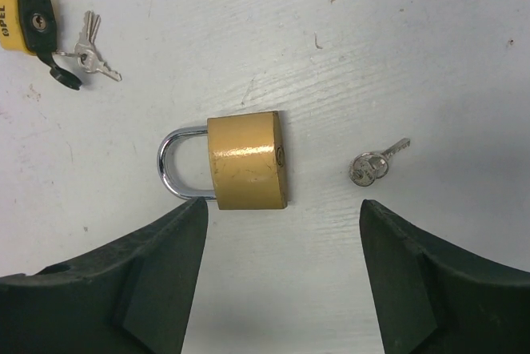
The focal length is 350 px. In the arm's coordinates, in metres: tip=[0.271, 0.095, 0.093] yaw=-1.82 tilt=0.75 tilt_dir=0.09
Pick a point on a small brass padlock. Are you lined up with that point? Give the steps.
Small brass padlock: pixel (245, 147)
Spot straight below the gripper: (324, 166)
Offset right in the image ≈ -0.049 m
Offset up in the image ≈ 0.013 m
Image right, in the arm's axes = (cos(yaw), sin(yaw)) = (cos(-1.82), sin(-1.82)) = (-0.247, -0.969)
Image up, in the arm's axes = (-sin(yaw), cos(yaw)) = (0.969, -0.247)
Move = offset right × image right + offset up × image up = -0.049 × (-0.247, -0.969) + 0.013 × (0.969, -0.247) = (0.025, 0.044) m
Target = tip + move = (0.271, 0.095) + (0.025, 0.044) = (0.296, 0.139) m
Distance to move = √(0.025² + 0.044²) = 0.051 m
Lined up (within 0.02 m)? 0.051 ≥ 0.02, so no
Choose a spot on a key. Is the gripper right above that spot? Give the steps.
Key: pixel (368, 170)
Spot straight below the gripper: (324, 166)
Offset right in the image ≈ 0.029 m
Offset up in the image ≈ -0.001 m
Image right, in the arm's axes = (cos(yaw), sin(yaw)) = (cos(-1.82), sin(-1.82)) = (-0.247, -0.969)
Image up, in the arm's axes = (-sin(yaw), cos(yaw)) = (0.969, -0.247)
Move = offset right × image right + offset up × image up = 0.029 × (-0.247, -0.969) + (-0.001) × (0.969, -0.247) = (-0.008, -0.028) m
Target = tip + move = (0.271, 0.095) + (-0.008, -0.028) = (0.263, 0.067) m
Distance to move = √((-0.008)² + (-0.028)²) = 0.029 m
Lined up (within 0.02 m)? 0.029 ≥ 0.02, so no
